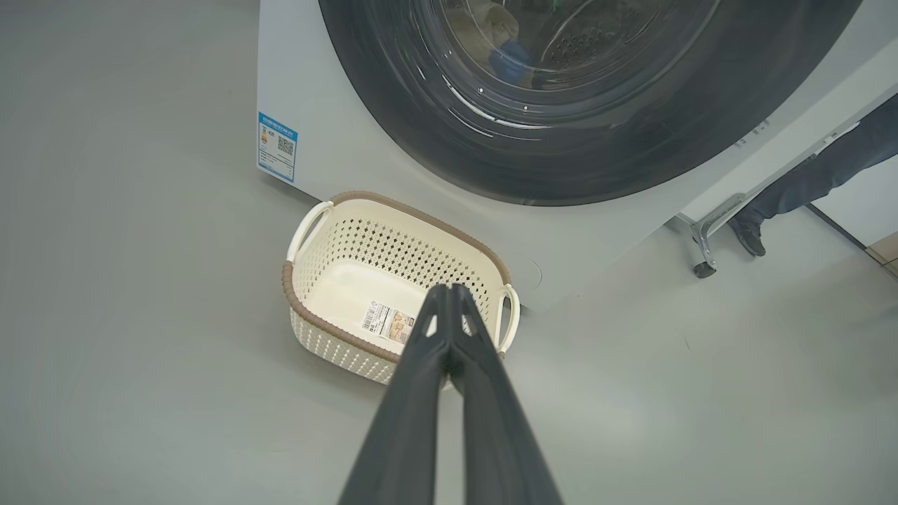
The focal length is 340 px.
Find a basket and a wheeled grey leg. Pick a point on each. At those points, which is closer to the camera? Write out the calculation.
Basket: at (372, 251), depth ≈ 57.8 cm
Wheeled grey leg: at (712, 221), depth ≈ 118.1 cm
Comparison: 57.8 < 118.1
Closer to the camera: basket
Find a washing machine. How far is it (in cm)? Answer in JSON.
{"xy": [547, 118], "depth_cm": 42.3}
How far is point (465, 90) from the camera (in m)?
0.43
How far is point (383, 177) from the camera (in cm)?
54.0
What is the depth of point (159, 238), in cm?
49.2
